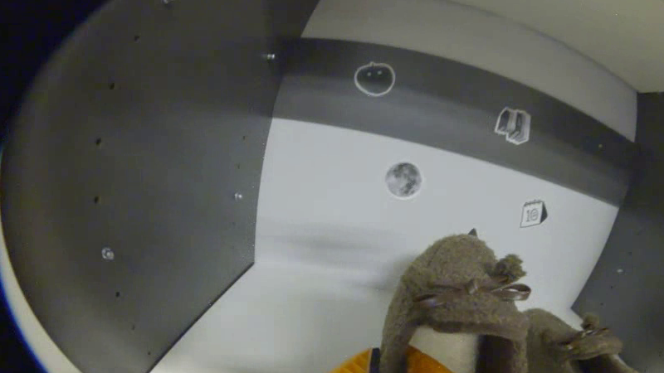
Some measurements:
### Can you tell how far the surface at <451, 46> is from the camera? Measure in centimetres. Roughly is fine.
around 24 cm

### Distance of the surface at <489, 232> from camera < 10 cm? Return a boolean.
false

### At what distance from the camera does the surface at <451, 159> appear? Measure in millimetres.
around 256 mm

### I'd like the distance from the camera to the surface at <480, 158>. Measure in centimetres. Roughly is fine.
around 25 cm

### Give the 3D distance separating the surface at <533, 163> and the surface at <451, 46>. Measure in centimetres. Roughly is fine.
around 18 cm

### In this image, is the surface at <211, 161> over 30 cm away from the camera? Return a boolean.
false

